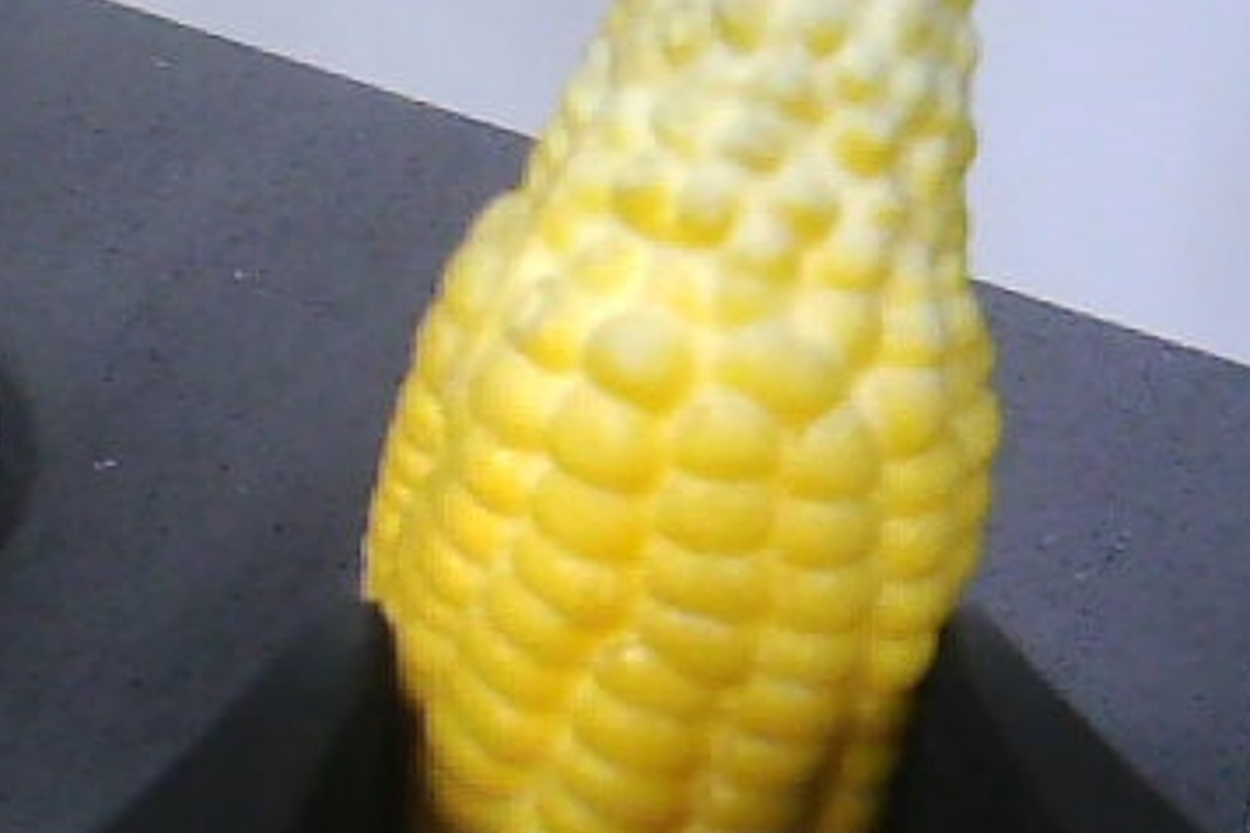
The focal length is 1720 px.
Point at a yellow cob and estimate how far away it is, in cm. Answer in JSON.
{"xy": [681, 495], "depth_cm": 9.4}
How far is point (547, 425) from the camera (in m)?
0.096
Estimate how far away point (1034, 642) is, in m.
0.626
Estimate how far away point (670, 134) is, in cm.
9.6
